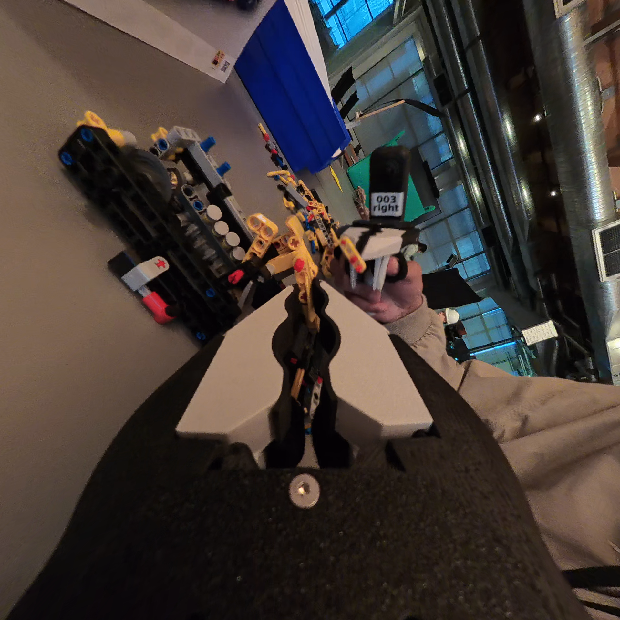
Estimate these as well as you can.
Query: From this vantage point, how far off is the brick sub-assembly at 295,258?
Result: 0.139 meters
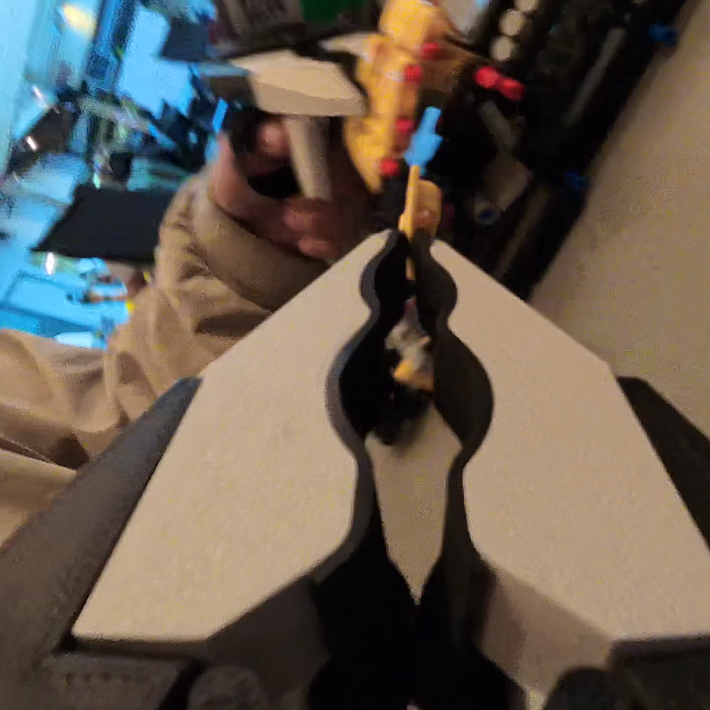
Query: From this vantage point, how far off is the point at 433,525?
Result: 0.253 meters
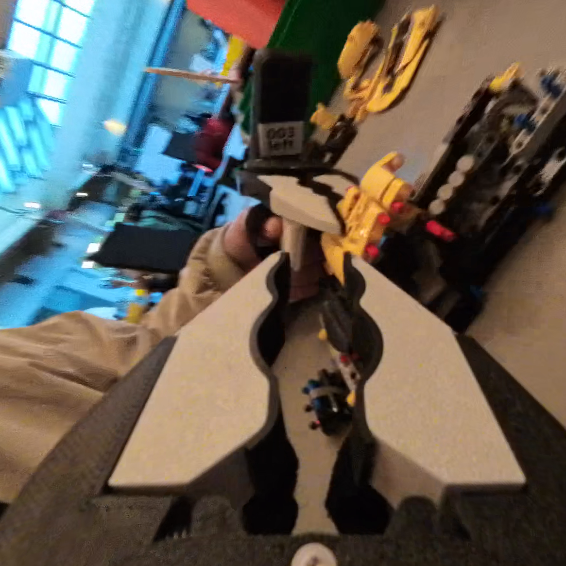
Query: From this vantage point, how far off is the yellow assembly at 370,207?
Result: 0.195 meters
